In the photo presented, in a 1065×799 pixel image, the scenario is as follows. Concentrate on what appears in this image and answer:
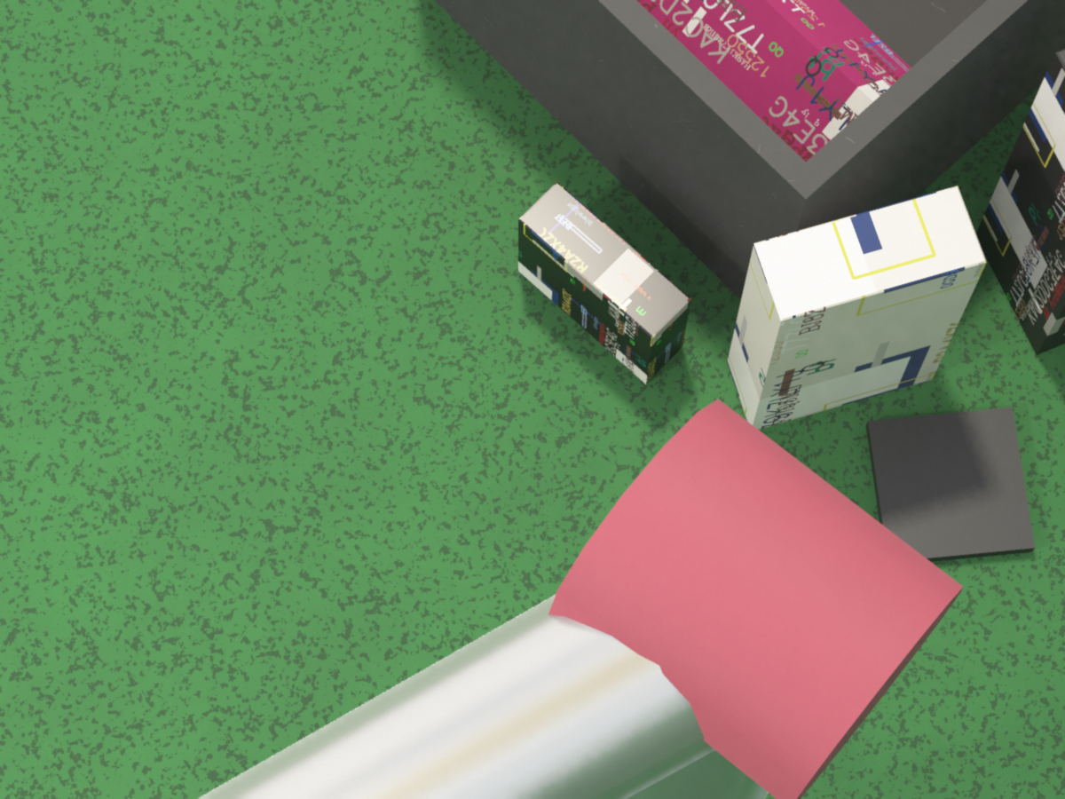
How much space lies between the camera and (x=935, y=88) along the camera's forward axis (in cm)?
117.1

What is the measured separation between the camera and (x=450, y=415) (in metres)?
1.293

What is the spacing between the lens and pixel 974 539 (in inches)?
49.85

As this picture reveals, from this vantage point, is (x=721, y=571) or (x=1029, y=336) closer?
(x=721, y=571)

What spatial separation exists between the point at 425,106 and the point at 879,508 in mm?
308

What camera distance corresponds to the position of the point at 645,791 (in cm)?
83.8

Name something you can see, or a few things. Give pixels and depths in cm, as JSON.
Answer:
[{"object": "box", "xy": [602, 282], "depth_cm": 124.0}]

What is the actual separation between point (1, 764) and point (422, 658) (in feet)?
0.666

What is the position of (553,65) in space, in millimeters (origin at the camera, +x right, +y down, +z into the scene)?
(10, -162, 1286)

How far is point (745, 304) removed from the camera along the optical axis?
120.8 centimetres

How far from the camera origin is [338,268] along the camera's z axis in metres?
1.317

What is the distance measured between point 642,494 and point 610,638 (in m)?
0.041

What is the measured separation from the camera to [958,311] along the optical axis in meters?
1.203

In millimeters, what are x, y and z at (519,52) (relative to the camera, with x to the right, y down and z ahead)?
(-6, -172, 1313)

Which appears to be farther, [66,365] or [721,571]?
[66,365]

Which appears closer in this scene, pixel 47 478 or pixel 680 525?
pixel 680 525

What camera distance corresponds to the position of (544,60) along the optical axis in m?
1.292

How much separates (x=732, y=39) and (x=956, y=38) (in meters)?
0.133
